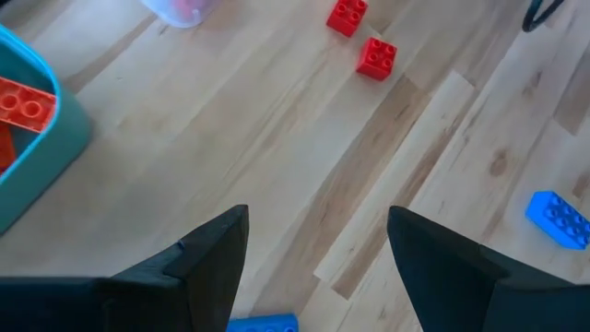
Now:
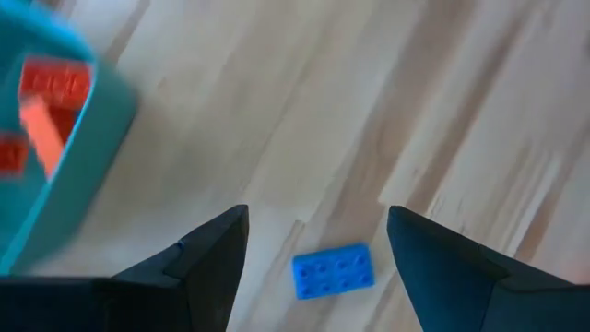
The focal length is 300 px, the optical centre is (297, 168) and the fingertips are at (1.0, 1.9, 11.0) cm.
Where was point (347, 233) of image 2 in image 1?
[279, 302]
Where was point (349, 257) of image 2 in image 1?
[279, 328]
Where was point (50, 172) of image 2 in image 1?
out of view
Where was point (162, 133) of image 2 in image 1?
[112, 170]
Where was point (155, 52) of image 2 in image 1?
[123, 92]
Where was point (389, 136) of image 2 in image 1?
[334, 212]
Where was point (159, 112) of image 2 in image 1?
[112, 150]
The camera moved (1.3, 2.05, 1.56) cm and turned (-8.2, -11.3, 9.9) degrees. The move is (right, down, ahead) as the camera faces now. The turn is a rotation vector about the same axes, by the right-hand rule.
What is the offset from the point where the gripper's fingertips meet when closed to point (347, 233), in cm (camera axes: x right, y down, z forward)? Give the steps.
In image 1: (279, 302)
Lens distortion: small
Without the rotation = (279, 302) rotated by (8.2, 11.3, -9.9) degrees = (357, 251)
Parallax in y = 251 - 233 = 18 px
Pixels from centre = 251 - 168 = 83 px
Depth = (focal length * move down - pixels from centre * move ahead) / parallax = (300 * 2.05 - 83 * 1.56) / 18 = (615 - 129.48) / 18 = 485.52 / 18 = 27.0 cm
Right of the camera = (x - centre x) * depth / focal length = (347 - 297) * 27.0 / 300 = 4.5 cm
Down from the camera = (y - centre y) * depth / focal length = (233 - 168) * 27.0 / 300 = 5.8 cm
Offset = (right, down, depth) - fingertips = (4.5, 5.8, 27.0) - (1.0, 1.9, 11.0) = (3.5, 3.9, 16.0) cm
Is that point where the fingertips would close? no
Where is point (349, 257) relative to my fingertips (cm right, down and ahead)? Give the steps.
In image 1: (279, 328)
Lens distortion: small, but the parallax is too slight for a reliable depth
Estimated depth ≈ 25.7 cm
Right of the camera = (x - centre x) * depth / focal length = (349 - 297) * 25.7 / 300 = 4.5 cm
Down from the camera = (y - centre y) * depth / focal length = (257 - 168) * 25.7 / 300 = 7.6 cm
Offset = (right, down, depth) - fingertips = (4.5, 7.6, 25.7) - (1.0, 1.9, 11.0) = (3.5, 5.7, 14.7) cm
Is that point where the fingertips would close? no
